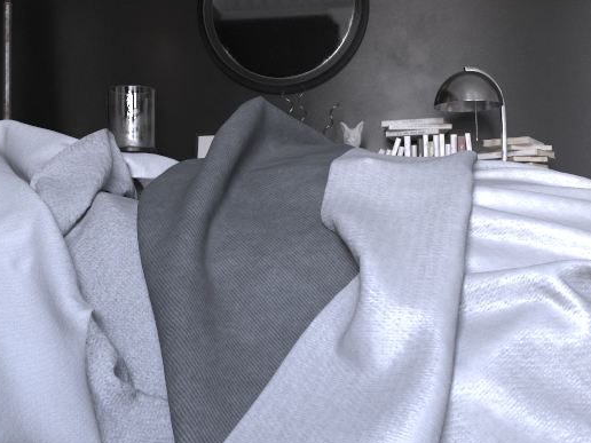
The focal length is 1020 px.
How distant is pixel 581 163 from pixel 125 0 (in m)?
2.58

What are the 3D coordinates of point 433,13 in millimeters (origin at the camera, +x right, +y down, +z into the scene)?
(724, -1094, 5313)

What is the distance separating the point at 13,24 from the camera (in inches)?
221

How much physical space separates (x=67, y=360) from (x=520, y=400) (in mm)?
559

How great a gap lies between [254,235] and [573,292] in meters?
0.43

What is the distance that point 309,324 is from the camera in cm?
127

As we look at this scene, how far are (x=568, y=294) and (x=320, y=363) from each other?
305mm

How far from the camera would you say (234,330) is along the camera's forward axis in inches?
50.0

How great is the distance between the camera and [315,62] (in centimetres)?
535

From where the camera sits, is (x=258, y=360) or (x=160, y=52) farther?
(x=160, y=52)

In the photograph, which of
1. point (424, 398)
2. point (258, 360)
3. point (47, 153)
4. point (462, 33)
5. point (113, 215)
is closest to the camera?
point (424, 398)

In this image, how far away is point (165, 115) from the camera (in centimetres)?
546

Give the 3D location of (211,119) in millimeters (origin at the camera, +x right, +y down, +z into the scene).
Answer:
(-452, -548, 5431)

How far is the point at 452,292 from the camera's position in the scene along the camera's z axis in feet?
4.00

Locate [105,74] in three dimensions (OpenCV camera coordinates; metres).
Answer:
(-1.04, -0.80, 5.52)

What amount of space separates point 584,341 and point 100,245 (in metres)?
0.68

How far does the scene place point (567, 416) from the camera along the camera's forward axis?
1146 millimetres

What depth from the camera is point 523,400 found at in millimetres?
1147

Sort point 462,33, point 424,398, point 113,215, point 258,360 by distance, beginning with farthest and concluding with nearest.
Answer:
point 462,33, point 113,215, point 258,360, point 424,398

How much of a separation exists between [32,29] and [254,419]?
4817mm

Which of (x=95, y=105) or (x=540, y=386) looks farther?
(x=95, y=105)

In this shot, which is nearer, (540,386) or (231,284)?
(540,386)

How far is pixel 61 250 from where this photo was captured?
4.63ft
